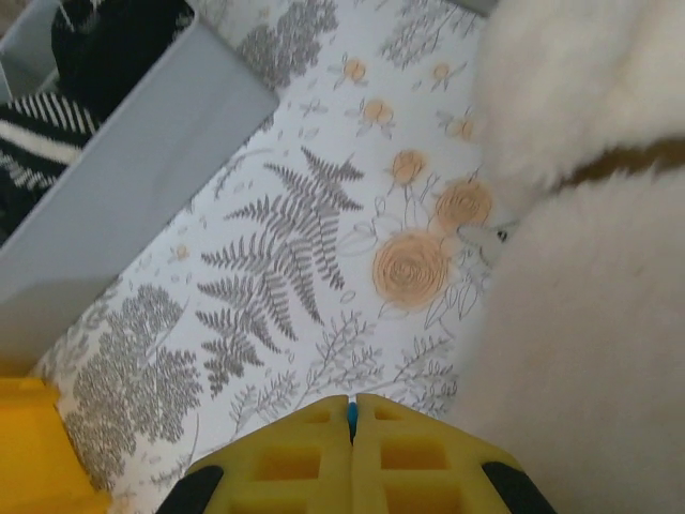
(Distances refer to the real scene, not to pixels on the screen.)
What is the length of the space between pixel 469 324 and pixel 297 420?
0.135 metres

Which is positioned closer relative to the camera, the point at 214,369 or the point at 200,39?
the point at 200,39

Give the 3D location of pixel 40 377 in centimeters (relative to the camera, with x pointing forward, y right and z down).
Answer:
(31.3, -23.2, 9.1)

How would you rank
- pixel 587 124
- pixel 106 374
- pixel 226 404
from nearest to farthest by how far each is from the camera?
pixel 587 124, pixel 226 404, pixel 106 374

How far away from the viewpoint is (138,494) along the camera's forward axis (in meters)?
0.251

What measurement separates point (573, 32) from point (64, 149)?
0.246 metres

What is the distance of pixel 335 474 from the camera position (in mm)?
61

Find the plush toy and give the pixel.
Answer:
(599, 268)

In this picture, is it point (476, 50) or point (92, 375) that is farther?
point (92, 375)

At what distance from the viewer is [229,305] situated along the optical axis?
10.09 inches

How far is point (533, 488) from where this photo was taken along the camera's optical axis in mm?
57

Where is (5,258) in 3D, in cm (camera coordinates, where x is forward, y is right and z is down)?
(23.3, -19.2, 0.1)

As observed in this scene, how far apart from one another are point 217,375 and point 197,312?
43mm

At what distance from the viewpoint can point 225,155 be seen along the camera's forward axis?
0.918ft

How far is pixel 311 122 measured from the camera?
0.263 metres

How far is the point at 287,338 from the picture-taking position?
0.234m

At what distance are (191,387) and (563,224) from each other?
0.227 m

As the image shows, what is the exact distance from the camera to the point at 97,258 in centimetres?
27.6
